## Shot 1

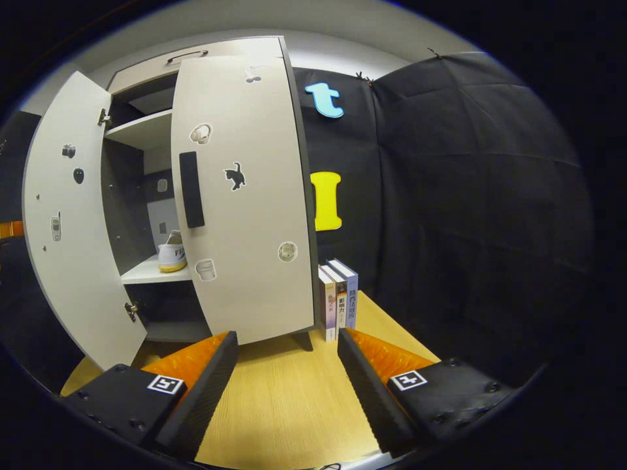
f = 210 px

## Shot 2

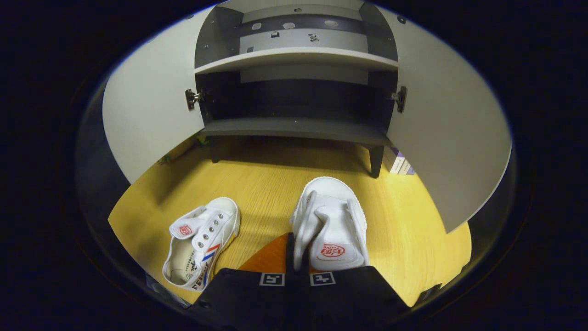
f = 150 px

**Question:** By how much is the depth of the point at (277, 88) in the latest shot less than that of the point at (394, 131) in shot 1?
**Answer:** 391 mm.

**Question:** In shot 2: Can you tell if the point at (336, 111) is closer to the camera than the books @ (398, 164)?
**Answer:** Nope.

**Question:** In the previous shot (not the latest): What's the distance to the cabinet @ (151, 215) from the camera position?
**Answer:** 579 mm.

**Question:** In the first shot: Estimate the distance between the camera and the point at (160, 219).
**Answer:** 594 mm.

